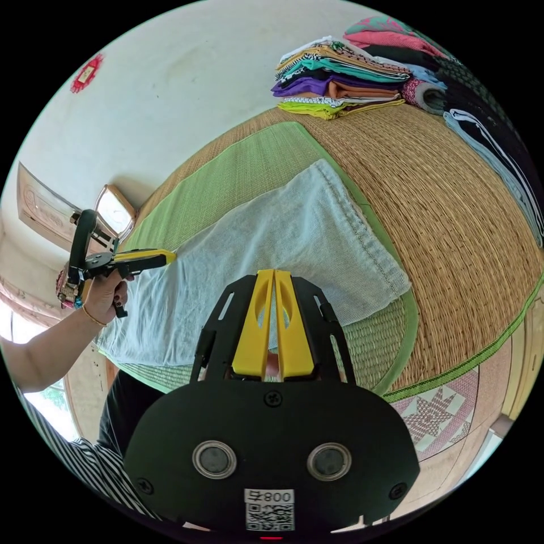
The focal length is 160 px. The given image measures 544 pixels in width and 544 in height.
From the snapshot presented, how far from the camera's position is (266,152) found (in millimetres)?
436

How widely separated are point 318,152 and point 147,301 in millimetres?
668

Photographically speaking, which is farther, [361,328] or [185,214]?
[185,214]

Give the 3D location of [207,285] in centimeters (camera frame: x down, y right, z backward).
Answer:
(2.0, -14.0, -31.6)

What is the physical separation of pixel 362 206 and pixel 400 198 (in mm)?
78

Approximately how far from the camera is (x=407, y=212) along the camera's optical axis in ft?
0.652

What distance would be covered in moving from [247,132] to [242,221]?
64.9 centimetres

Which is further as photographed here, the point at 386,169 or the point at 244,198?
the point at 244,198

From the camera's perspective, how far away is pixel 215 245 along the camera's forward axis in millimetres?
339

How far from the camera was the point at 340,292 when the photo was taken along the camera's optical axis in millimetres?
204

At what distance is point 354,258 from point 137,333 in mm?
641

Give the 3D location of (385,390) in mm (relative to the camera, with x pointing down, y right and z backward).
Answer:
(148, 144, -142)

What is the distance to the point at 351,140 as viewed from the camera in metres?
0.304

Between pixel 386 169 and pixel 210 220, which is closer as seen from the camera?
pixel 386 169

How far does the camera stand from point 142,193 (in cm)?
95.8

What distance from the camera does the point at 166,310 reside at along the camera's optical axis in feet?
1.159

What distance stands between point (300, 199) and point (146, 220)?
101.8cm

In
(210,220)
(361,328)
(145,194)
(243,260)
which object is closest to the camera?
(361,328)

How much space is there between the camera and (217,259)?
1.067 feet

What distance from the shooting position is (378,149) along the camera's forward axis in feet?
0.852

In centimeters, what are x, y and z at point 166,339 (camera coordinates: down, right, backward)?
(15.4, -26.3, -31.9)

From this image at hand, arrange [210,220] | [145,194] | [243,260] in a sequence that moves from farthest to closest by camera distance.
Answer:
[145,194]
[210,220]
[243,260]

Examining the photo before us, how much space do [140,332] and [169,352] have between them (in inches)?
8.05
